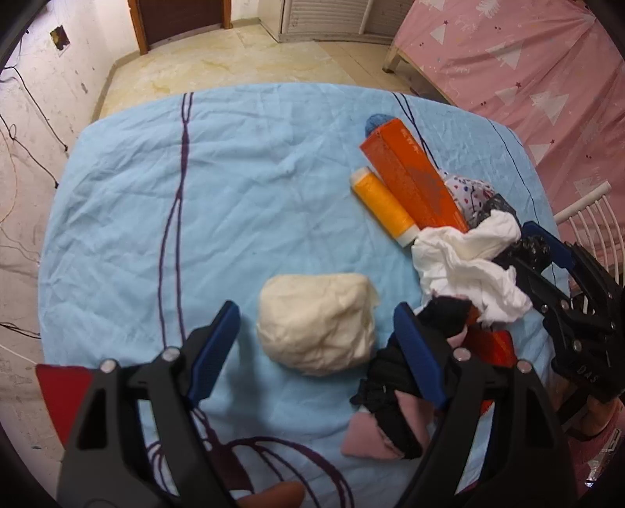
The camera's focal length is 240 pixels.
> which direction does the cream wad need to be dragged to reach the orange box at <414, 176>, right or left?
Right
> Looking at the gripper camera image, is the yellow tube wider than 3.4cm?
No
> To reach the cream wad, which vertical direction in the picture must the yellow tube travel?
Down
> Seen from the camera, does the cream wad have to move closer or farther to get over to the yellow tube?
Farther
> quick one: in the image, would the cream wad go down or up to get to the orange box at <414, 176>?
Up
